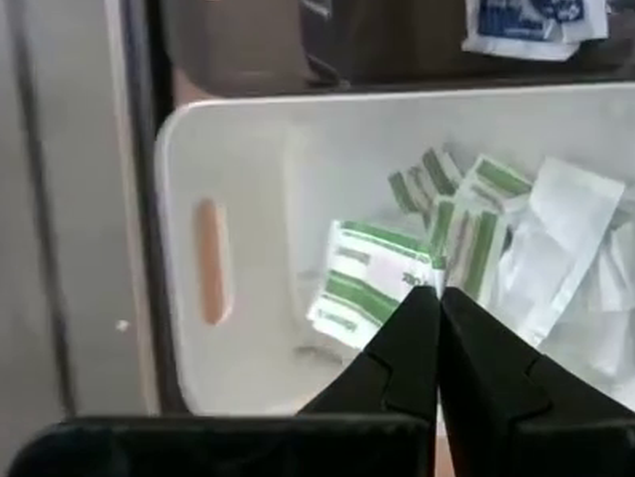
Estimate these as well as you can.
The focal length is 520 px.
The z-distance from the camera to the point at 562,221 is 200 millimetres.
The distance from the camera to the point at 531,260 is 207 millimetres.
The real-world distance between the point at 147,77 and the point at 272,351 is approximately 162 millimetres.
